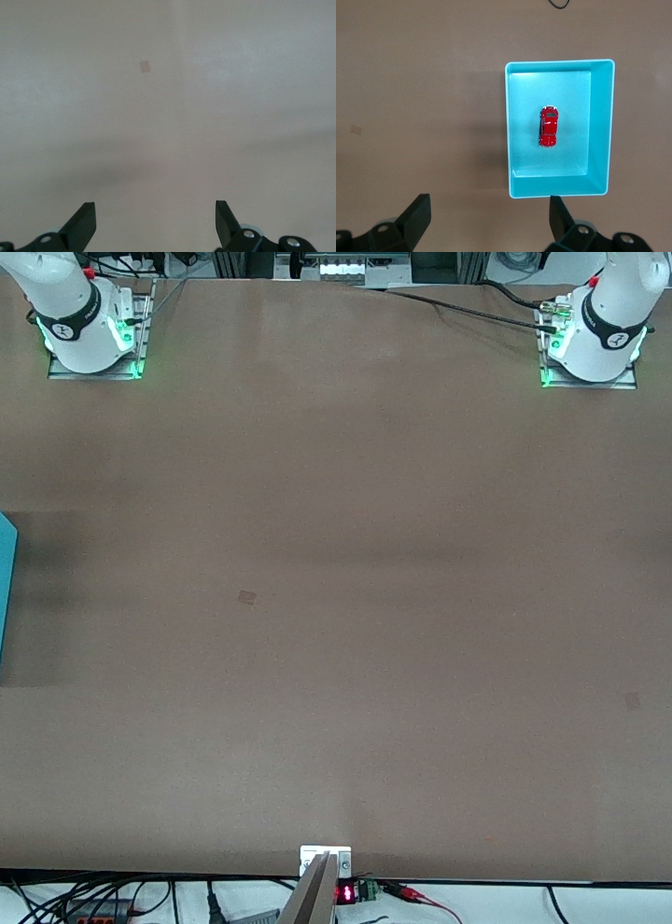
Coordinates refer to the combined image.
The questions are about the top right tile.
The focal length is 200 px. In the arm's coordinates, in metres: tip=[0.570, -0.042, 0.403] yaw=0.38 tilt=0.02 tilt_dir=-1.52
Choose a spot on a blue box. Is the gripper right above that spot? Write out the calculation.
Blue box: at (559, 186)
Where the gripper would land: (500, 128)
Gap right in the image ≈ 0.151 m
Gap up in the image ≈ -0.145 m
Image right, in the arm's axes = (cos(yaw), sin(yaw)) = (cos(0.38), sin(0.38)) = (0.929, 0.371)
Image up, in the arm's axes = (-sin(yaw), cos(yaw)) = (-0.371, 0.929)
Move = gap right × image right + gap up × image up = 0.151 × (0.929, 0.371) + (-0.145) × (-0.371, 0.929) = (0.194, -0.079) m
Target = tip + move = (0.570, -0.042) + (0.194, -0.079) = (0.764, -0.121) m
Distance to move = √(0.194² + (-0.079)²) = 0.209 m
Lined up (within 0.02 m)? 0.209 ≥ 0.02, so no
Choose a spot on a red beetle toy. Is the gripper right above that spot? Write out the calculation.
Red beetle toy: at (548, 127)
Where the gripper would land: (500, 128)
Gap right in the image ≈ 0.121 m
Gap up in the image ≈ 0.009 m
Image right, in the arm's axes = (cos(yaw), sin(yaw)) = (cos(0.38), sin(0.38)) = (0.929, 0.371)
Image up, in the arm's axes = (-sin(yaw), cos(yaw)) = (-0.371, 0.929)
Move = gap right × image right + gap up × image up = 0.121 × (0.929, 0.371) + 0.009 × (-0.371, 0.929) = (0.109, 0.053) m
Target = tip + move = (0.570, -0.042) + (0.109, 0.053) = (0.679, 0.011) m
Distance to move = √(0.109² + 0.053²) = 0.121 m
Lined up (within 0.02 m)? 0.121 ≥ 0.02, so no
